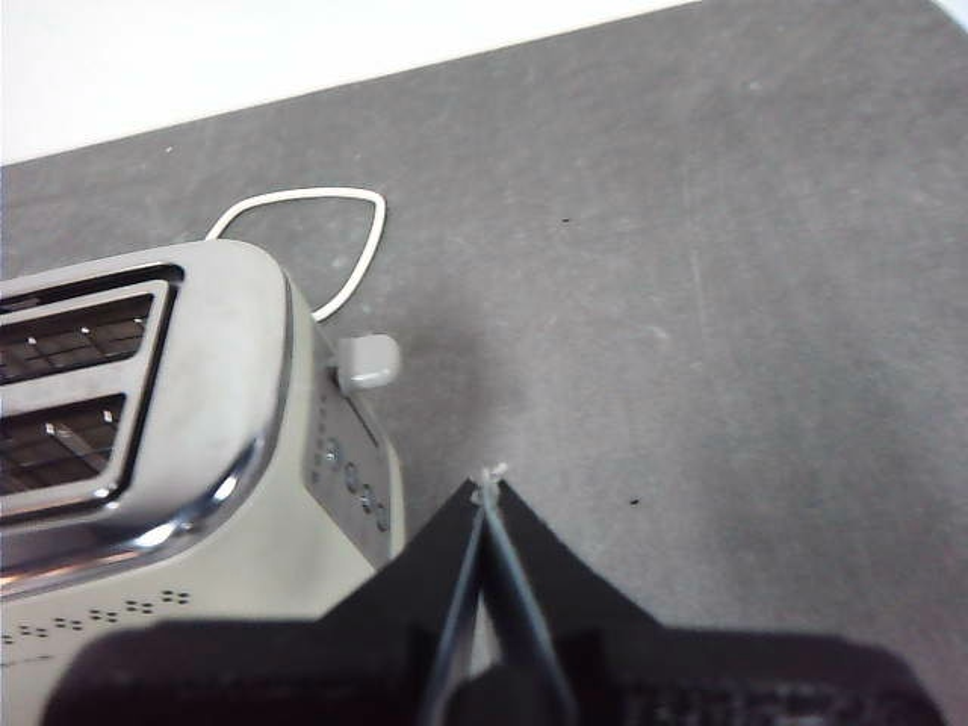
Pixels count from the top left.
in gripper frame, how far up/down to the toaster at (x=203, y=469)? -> down by 46mm
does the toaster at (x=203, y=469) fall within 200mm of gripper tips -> yes
